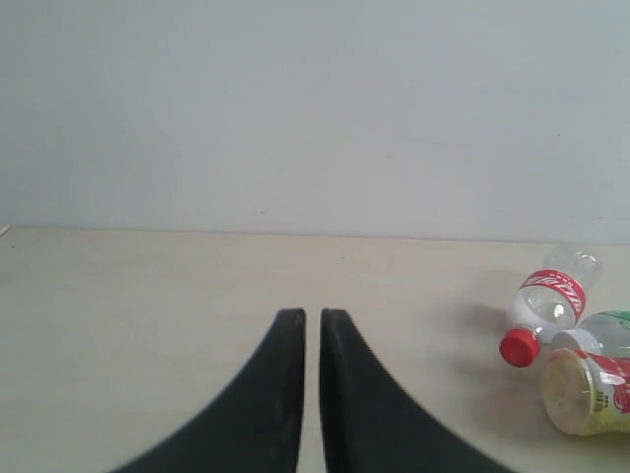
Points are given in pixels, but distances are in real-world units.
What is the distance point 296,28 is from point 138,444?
452mm

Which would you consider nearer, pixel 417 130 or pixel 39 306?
pixel 39 306

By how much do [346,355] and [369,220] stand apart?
2.002 ft

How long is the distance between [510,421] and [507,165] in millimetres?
362

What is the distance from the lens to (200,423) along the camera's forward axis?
0.229 ft

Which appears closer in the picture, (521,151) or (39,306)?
(39,306)

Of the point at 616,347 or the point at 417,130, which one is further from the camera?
the point at 417,130

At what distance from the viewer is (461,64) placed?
590 millimetres

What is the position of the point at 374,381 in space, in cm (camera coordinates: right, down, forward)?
(1.0, 2.9, 8.3)

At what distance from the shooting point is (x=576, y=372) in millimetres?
356

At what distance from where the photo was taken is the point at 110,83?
1.959 ft

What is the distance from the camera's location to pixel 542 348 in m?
0.488

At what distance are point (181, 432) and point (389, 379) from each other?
0.036 metres

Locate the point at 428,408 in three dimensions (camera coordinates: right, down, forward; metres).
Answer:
(0.097, 0.163, 0.411)

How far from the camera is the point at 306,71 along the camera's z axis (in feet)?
1.942

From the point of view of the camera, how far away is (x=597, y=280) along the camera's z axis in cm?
58.4

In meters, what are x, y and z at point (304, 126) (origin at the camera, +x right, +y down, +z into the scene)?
(-0.011, -0.114, 0.627)

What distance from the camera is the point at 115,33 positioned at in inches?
22.43

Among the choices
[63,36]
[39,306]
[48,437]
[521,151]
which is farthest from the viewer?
[521,151]

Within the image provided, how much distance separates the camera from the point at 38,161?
0.646 metres

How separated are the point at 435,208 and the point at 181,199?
35.8cm

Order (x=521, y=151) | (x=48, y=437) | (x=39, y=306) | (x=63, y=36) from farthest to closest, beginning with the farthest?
(x=521, y=151) → (x=63, y=36) → (x=39, y=306) → (x=48, y=437)

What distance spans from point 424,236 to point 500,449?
0.369 m
